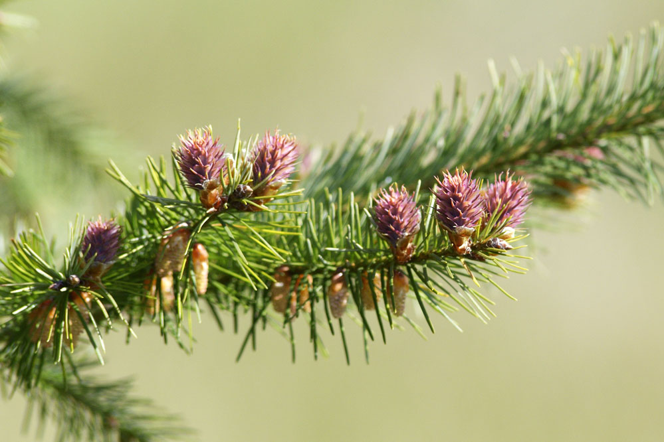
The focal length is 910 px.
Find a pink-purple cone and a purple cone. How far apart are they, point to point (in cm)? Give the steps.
Pink-purple cone: pixel (397, 220), depth: about 28.0 cm
Purple cone: pixel (273, 162), depth: about 27.4 cm
Offset in the image plane: about 4.2 cm
Depth offset = 28.0 - 27.4 = 0.6 cm
Distance = sqrt(offset in the image plane^2 + depth offset^2) = sqrt(4.2^2 + 0.6^2) = 4.2 cm
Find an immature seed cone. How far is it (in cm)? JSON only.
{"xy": [458, 207], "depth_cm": 26.8}
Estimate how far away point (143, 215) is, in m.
0.319
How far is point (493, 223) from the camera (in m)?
0.273
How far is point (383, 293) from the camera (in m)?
0.298
